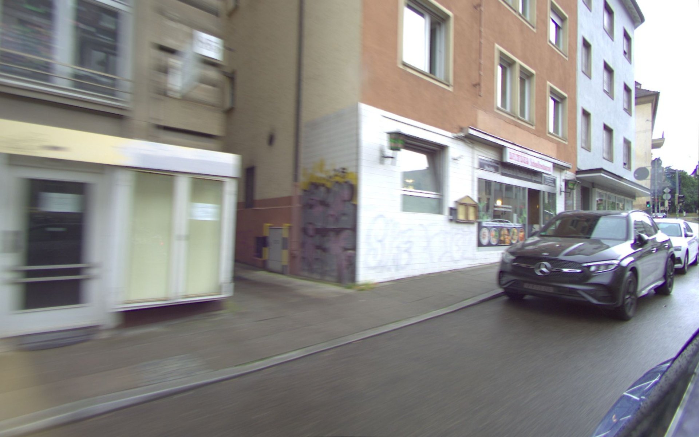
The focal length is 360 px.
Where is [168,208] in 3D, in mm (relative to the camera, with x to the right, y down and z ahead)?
(-2337, -70, 4800)

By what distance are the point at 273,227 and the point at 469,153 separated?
219 inches

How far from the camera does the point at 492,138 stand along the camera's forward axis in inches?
397

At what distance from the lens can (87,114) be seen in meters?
4.30

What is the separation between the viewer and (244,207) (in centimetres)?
1111

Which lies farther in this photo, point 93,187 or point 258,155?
point 258,155

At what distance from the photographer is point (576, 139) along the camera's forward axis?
592 inches

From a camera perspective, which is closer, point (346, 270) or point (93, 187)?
point (93, 187)

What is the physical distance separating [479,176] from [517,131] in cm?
267

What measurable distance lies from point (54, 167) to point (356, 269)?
489 centimetres

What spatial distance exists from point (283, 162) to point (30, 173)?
5.72m

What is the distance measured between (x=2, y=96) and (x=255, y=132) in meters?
7.06

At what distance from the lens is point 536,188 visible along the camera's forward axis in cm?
1297

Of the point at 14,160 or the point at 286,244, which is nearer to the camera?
the point at 14,160

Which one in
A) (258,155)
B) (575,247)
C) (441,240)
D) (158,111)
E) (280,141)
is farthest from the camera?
(258,155)

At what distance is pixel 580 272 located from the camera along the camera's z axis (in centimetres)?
544

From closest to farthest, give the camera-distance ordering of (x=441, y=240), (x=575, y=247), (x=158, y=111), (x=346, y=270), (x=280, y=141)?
(x=158, y=111) → (x=575, y=247) → (x=346, y=270) → (x=441, y=240) → (x=280, y=141)

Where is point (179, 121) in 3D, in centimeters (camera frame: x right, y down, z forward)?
(-225, -122, 492)

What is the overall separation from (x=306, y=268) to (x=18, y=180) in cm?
545

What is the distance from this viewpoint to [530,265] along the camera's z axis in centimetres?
584

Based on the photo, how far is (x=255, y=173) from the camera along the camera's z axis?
10.7 meters

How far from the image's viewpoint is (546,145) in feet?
43.1

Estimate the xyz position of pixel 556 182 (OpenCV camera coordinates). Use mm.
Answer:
(7986, -1164, 13623)
